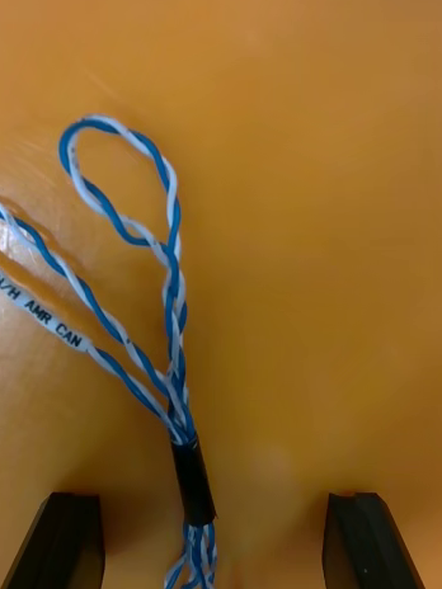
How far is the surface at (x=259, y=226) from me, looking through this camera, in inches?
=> That's 3.3 inches.
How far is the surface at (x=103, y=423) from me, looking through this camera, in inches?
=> That's 3.8 inches.
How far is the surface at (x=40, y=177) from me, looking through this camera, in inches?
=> That's 3.1 inches.
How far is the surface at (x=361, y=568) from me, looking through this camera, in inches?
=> That's 3.3 inches.
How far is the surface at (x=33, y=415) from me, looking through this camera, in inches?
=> That's 3.8 inches.
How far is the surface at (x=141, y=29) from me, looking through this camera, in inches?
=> That's 2.8 inches.
